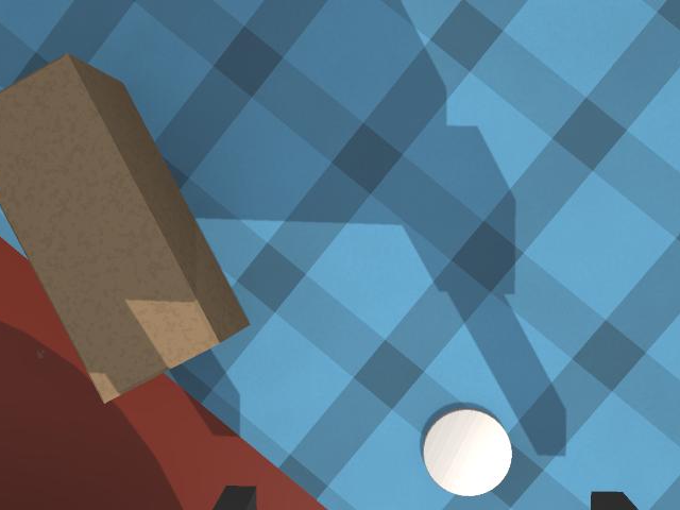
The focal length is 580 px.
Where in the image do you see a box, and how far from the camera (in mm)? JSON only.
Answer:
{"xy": [101, 223], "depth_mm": 121}

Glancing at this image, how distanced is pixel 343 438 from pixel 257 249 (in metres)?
0.051

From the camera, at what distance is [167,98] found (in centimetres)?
14.6

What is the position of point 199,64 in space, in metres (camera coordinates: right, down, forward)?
(-0.034, -0.047, 0.144)

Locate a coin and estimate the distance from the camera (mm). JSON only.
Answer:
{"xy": [466, 452], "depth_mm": 139}

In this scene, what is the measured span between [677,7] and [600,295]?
0.227 feet

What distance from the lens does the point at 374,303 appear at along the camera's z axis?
14.2 centimetres

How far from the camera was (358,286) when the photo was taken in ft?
0.467

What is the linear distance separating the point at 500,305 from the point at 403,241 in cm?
2.8

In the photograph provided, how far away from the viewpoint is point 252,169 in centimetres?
14.4

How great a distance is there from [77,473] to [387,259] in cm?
9.6

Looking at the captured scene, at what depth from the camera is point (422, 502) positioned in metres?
0.143

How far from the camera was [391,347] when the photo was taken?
14.2cm

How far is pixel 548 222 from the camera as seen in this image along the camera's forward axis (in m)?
0.137

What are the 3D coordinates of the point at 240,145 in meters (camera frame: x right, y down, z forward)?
(-0.024, -0.027, 0.144)

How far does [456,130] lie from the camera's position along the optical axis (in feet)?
0.454
